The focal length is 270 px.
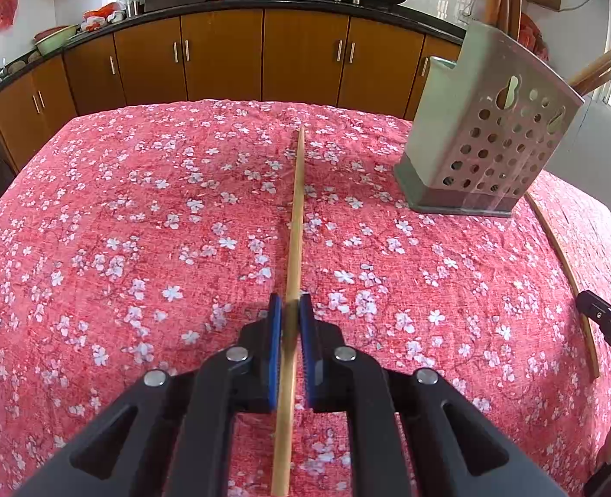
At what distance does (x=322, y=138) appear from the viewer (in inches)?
9.25

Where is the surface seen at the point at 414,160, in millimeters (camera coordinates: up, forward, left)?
(67, 185, -85)

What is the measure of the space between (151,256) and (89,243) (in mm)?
55

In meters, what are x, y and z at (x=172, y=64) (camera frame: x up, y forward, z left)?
(0.881, 0.935, 0.628)

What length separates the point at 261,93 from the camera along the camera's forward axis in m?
1.138

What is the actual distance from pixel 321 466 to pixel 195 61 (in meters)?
1.397

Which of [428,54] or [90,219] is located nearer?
[90,219]

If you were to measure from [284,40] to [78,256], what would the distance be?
122.6cm

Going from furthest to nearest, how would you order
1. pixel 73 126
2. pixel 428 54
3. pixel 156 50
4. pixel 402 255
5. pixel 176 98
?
pixel 176 98
pixel 428 54
pixel 156 50
pixel 73 126
pixel 402 255

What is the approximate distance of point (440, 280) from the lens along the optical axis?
154 millimetres

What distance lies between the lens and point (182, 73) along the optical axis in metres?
0.982

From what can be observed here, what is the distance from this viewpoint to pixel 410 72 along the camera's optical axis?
1.044m

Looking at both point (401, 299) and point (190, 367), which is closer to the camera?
point (190, 367)

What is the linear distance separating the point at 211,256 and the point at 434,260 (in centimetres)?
14.0

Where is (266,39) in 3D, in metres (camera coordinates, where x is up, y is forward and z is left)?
(0.929, 0.908, 0.158)

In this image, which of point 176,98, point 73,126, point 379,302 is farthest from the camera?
point 176,98

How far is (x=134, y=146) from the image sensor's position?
20.5 centimetres

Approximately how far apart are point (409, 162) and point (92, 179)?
0.893 feet

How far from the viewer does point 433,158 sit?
16.0 centimetres

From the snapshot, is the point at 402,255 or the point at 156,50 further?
the point at 156,50

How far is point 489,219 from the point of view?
0.656 ft

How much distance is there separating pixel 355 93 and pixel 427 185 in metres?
1.234

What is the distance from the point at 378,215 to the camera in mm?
182
